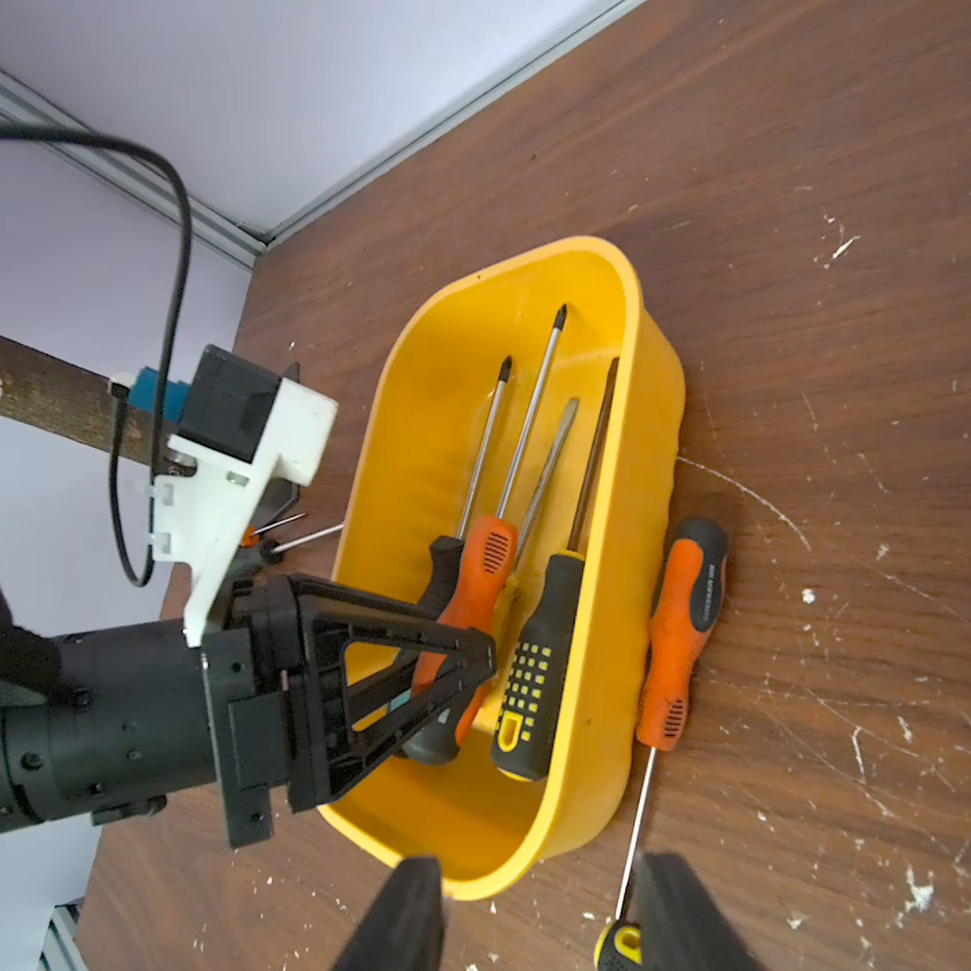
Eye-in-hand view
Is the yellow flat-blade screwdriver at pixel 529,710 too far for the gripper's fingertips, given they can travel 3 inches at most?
yes
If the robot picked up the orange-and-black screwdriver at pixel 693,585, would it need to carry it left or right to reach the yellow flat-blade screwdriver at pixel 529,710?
left
